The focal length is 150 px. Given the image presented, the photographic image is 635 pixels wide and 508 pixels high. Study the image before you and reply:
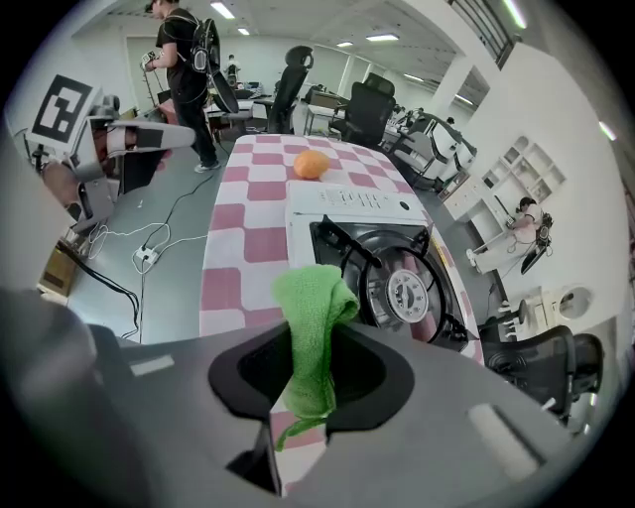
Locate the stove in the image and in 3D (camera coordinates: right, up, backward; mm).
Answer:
(396, 274), at (100, -33, -171)

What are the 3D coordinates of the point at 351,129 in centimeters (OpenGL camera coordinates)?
(30.1, 99.2, -104.8)

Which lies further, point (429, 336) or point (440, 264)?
point (440, 264)

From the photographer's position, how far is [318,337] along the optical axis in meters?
0.08

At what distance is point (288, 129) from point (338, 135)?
154.2cm

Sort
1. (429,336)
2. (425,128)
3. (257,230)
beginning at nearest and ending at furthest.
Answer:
(429,336) < (257,230) < (425,128)

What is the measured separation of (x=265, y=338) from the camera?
0.237 feet

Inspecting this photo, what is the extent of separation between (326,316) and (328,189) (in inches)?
7.35

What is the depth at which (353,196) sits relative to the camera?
22.2cm

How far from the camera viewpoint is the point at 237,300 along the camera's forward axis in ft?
0.63

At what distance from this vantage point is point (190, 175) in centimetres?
124.1

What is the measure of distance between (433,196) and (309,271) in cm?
297.5

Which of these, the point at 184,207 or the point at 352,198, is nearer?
the point at 352,198

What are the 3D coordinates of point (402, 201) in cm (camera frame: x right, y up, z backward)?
(16.4, 8.7, -25.5)

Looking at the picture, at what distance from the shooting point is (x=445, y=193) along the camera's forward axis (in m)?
2.02

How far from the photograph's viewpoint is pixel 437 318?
153mm

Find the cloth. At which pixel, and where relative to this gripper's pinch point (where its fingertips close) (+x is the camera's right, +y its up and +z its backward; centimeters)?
(315,317), offset (0.6, 1.3, 2.7)

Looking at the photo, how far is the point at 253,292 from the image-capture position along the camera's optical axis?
20.3cm

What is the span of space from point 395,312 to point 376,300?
2.7cm
